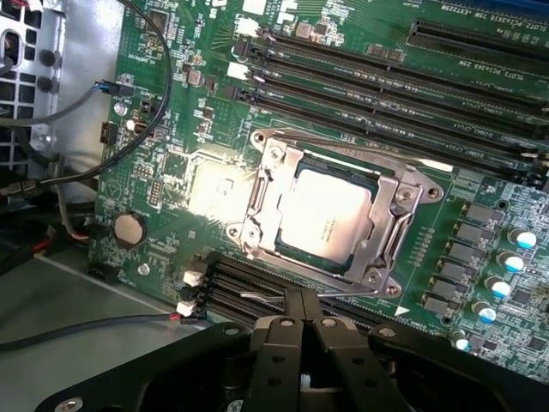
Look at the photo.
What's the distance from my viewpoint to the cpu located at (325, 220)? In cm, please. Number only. 17.6
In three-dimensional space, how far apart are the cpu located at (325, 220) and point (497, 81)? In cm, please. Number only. 10.2
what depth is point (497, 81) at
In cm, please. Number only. 15.2
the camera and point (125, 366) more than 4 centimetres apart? yep
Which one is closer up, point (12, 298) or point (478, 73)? point (478, 73)
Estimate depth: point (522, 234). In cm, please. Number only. 15.4
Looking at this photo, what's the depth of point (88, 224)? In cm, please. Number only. 21.9
